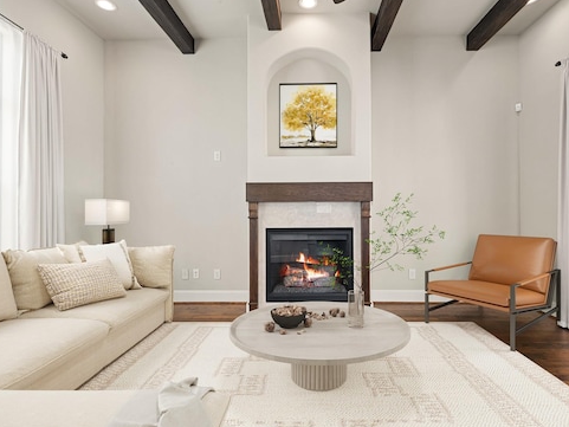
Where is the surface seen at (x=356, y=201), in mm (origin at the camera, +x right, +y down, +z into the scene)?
(739, -120, 3770)

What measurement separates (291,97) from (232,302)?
2.36 m

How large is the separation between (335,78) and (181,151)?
1905 mm

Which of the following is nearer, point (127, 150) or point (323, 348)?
point (323, 348)

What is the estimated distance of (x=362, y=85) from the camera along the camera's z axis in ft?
12.4

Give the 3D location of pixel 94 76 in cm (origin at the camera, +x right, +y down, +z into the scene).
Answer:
(-206, -149, 425)

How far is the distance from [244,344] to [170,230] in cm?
270

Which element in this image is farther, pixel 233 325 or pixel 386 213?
pixel 386 213

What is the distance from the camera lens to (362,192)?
3726 mm

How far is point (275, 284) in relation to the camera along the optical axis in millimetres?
3964

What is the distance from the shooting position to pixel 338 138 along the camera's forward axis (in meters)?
4.02

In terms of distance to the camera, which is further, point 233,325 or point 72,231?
point 72,231

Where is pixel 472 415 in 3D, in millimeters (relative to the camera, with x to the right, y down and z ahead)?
(934, 1003, 1788)

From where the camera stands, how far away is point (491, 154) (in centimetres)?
411

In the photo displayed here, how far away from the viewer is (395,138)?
420 cm

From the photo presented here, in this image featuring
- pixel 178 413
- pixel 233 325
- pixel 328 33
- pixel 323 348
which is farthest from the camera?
pixel 328 33

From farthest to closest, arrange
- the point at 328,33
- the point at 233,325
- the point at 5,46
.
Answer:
the point at 328,33, the point at 5,46, the point at 233,325

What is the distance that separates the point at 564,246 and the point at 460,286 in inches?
39.5

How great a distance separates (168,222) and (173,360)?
207 cm

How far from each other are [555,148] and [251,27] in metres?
3.22

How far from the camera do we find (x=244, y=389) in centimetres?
213

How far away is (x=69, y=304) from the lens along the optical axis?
2507 millimetres

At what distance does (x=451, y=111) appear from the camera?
13.6ft
